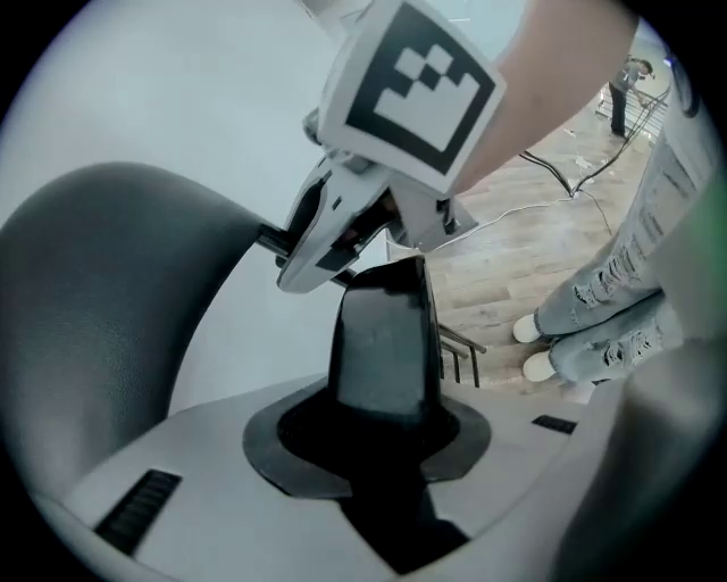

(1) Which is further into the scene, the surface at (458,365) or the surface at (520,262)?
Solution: The surface at (520,262).
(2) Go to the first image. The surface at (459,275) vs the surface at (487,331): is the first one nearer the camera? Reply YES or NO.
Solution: NO.
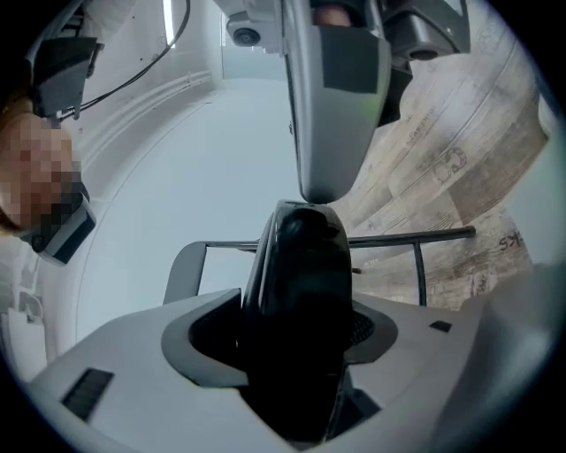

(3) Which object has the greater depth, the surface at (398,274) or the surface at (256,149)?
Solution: The surface at (256,149).
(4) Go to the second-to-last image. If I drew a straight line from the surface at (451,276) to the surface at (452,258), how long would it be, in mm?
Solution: About 116 millimetres.
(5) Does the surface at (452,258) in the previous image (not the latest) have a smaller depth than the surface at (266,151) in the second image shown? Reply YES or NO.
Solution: YES.
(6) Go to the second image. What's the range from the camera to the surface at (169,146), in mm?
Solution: About 1277 millimetres.
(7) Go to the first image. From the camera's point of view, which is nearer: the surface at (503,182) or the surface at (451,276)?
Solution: The surface at (451,276).
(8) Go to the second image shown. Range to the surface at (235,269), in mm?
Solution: About 858 millimetres.
